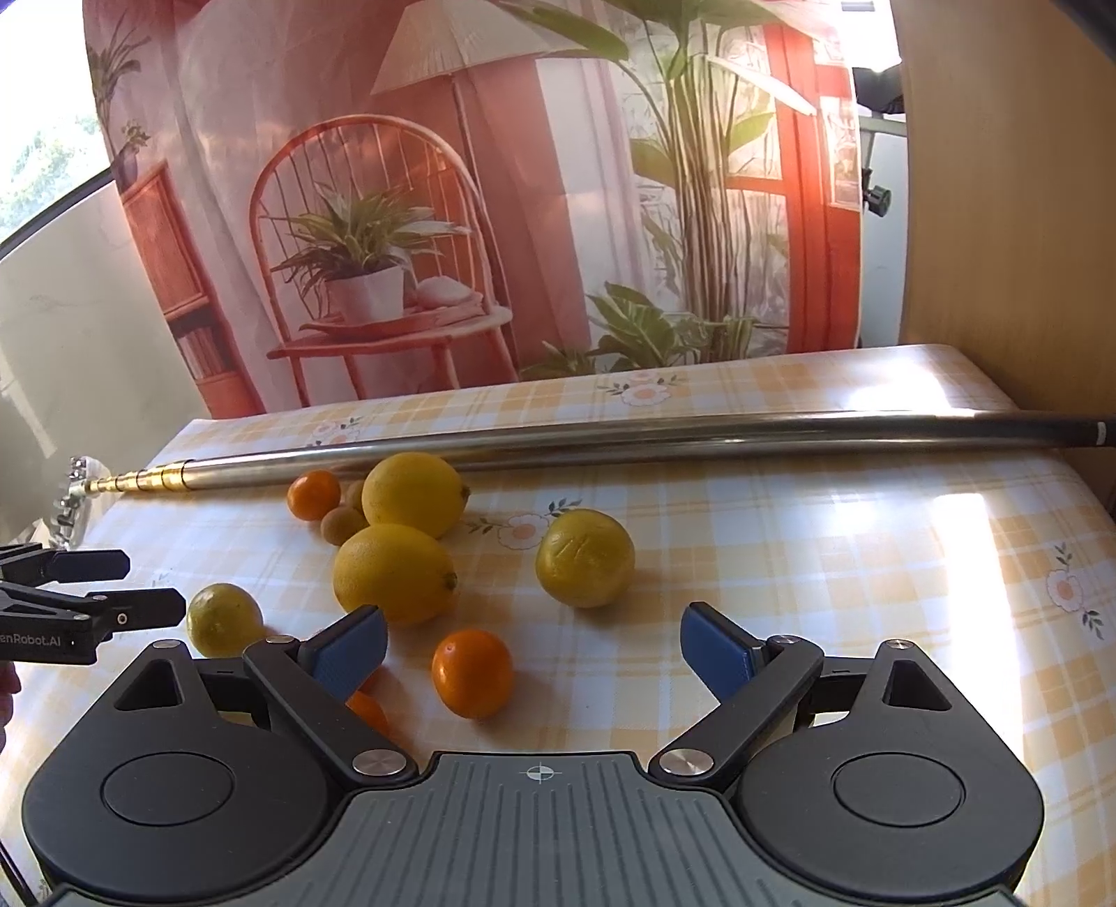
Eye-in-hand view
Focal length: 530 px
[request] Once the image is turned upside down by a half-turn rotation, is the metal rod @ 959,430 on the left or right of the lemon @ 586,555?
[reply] left
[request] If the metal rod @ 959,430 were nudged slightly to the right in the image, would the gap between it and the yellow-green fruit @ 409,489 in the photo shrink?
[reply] no
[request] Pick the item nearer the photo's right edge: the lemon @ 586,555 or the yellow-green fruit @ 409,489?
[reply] the lemon
